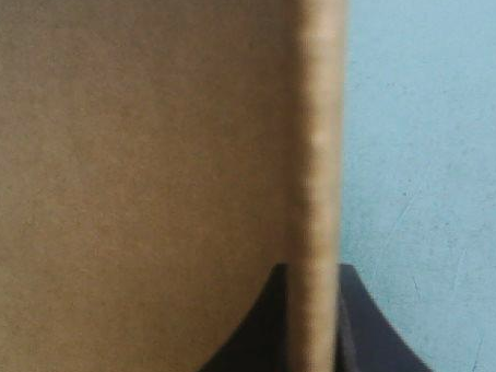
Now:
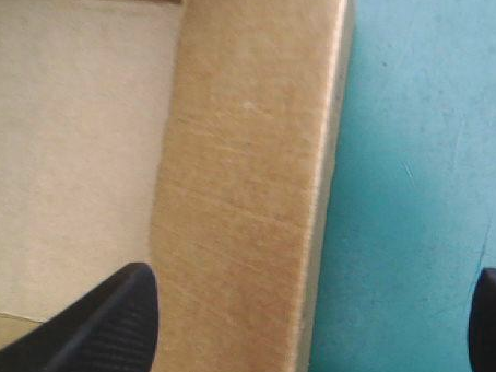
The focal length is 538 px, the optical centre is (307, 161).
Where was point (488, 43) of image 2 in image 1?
[486, 191]
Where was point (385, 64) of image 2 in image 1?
[404, 194]
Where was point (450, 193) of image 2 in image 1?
[450, 309]
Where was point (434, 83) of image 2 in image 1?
[442, 216]
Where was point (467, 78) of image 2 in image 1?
[468, 216]
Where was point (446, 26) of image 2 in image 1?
[454, 173]
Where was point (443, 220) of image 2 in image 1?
[442, 333]
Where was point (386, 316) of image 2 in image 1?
out of view
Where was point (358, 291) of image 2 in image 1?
out of view
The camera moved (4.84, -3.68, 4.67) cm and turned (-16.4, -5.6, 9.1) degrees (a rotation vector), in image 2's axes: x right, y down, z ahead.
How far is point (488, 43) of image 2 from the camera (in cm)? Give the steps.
Same point in image 1: (486, 191)
Lens distortion: small
With the camera's turn undone = (486, 191) rotated by (16.4, 5.6, -9.1) degrees = (544, -2)
Parallax in x = 544 - 488 = 56 px
Pixels from centre = 544 - 307 = 237 px
Depth = (focal length * move right - pixels from centre * move ahead) / parallax = (538 * 4.84 - 237 * 4.67) / 56 = (2603.92 - 1106.79) / 56 = 1497.13 / 56 = 26.7 cm
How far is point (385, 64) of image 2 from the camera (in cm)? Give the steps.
Same point in image 1: (404, 194)
Lens distortion: small
With the camera's turn undone = (404, 194) rotated by (16.4, 5.6, -9.1) degrees = (455, 16)
Parallax in x = 455 - 385 = 70 px
Pixels from centre = 455 - 307 = 148 px
Depth = (focal length * move right - pixels from centre * move ahead) / parallax = (538 * 4.84 - 148 * 4.67) / 70 = (2603.92 - 691.16) / 70 = 1912.76 / 70 = 27.3 cm
